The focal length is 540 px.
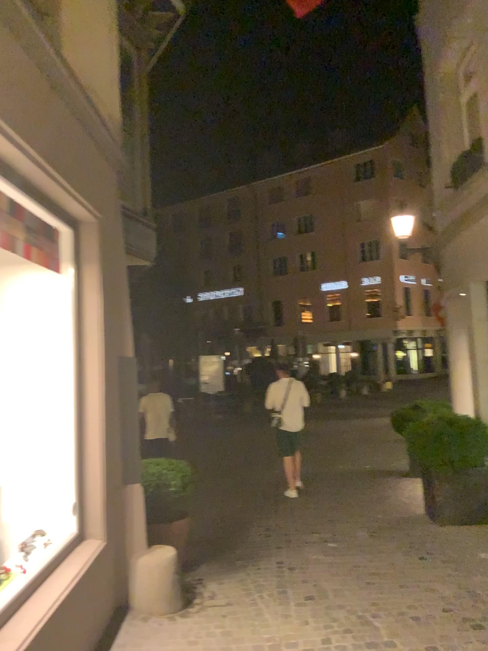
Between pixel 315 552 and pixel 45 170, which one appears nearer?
pixel 45 170

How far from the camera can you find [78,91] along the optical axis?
3.30 metres

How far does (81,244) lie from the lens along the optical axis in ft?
12.6

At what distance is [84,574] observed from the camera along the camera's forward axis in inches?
125

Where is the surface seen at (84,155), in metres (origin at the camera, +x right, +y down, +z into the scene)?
(-0.99, -1.01, 3.37)

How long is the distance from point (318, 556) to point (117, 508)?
1.89 metres

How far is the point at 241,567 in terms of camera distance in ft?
15.4

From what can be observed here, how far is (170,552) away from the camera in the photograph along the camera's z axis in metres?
4.08

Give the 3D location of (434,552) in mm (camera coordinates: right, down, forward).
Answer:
(1684, 2049, 4770)

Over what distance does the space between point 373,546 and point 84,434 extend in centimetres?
285

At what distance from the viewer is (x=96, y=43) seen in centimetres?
362

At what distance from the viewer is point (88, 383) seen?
389 cm

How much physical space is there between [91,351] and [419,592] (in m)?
3.00

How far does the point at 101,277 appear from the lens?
397 cm

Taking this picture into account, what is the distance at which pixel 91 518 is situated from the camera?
3.76m

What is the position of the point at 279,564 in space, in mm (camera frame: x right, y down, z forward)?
(315, 2117, 4672)

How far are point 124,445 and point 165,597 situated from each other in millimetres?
1130

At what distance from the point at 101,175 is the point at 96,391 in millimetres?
1527

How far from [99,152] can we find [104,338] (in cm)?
131
